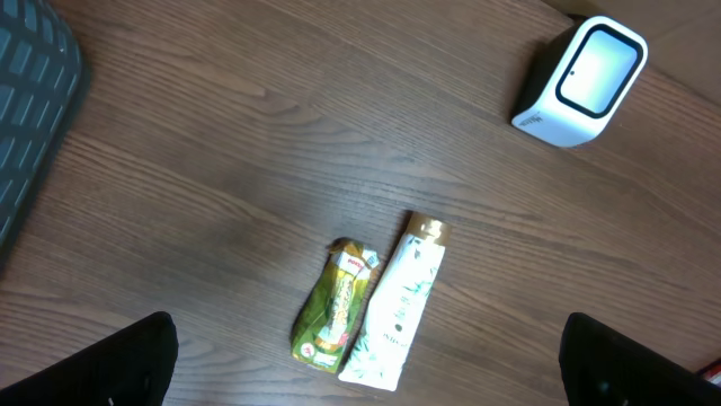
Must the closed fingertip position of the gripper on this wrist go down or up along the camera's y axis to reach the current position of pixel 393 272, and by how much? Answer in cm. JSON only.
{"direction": "down", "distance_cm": 4.2}

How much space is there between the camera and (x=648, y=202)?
502 millimetres

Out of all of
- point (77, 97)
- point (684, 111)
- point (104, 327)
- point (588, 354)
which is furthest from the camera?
point (684, 111)

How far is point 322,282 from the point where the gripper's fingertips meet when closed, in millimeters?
312

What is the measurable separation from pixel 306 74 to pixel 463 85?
0.189 m

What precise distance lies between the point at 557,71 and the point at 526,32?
101 millimetres

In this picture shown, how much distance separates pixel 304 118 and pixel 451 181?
0.189 metres

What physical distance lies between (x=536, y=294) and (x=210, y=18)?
51.0 centimetres

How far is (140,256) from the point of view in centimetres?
38.5

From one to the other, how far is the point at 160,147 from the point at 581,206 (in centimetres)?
51.8

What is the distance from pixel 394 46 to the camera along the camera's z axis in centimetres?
42.9

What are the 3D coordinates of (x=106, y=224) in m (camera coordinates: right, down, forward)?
(-0.268, 0.021, 0.378)

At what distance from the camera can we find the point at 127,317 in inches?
15.14

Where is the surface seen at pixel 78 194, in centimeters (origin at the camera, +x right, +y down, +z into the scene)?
(-29.3, -1.0, 37.2)

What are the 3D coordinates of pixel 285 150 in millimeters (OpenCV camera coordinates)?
(-87, -60, 409)

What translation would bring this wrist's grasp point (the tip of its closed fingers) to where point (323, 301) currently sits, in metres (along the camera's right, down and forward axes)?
(-0.041, 0.070, 0.295)

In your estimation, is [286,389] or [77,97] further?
[286,389]

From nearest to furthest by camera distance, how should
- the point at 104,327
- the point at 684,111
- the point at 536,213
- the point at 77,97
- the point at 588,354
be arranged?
the point at 588,354 < the point at 77,97 < the point at 104,327 < the point at 536,213 < the point at 684,111

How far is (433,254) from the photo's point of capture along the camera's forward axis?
40.5 cm

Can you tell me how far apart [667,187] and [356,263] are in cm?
45.8

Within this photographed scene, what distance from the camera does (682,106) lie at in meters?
0.507

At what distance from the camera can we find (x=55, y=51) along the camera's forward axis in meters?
0.290

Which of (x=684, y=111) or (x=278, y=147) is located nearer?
(x=278, y=147)

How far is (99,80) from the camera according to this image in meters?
0.372

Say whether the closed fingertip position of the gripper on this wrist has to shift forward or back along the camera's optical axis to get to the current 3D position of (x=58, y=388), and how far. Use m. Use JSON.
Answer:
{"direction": "back", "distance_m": 0.034}

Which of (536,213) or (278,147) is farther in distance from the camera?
(536,213)

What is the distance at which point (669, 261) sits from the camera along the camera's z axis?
51.2cm
